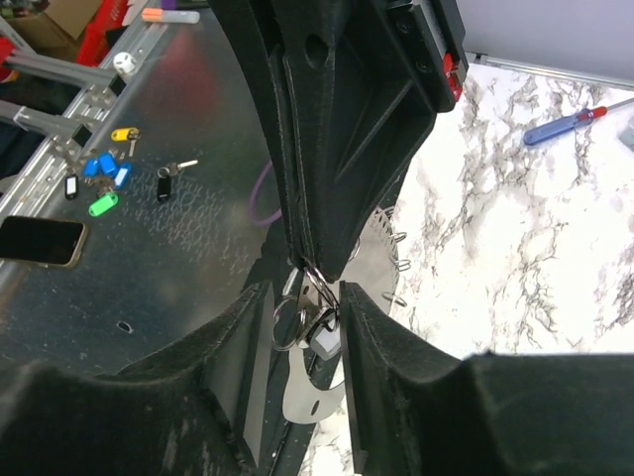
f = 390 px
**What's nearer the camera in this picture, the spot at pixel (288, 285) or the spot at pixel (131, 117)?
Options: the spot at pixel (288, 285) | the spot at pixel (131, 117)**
the spot at pixel (288, 285)

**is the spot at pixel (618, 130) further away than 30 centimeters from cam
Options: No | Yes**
Yes

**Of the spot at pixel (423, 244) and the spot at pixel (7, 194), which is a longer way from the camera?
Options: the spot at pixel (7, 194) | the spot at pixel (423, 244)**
the spot at pixel (7, 194)

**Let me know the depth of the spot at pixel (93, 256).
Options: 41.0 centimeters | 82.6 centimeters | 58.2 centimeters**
58.2 centimeters

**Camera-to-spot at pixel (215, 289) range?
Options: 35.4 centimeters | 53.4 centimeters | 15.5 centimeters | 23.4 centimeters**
53.4 centimeters

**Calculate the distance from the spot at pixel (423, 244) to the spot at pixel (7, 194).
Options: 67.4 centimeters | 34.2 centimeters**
67.4 centimeters

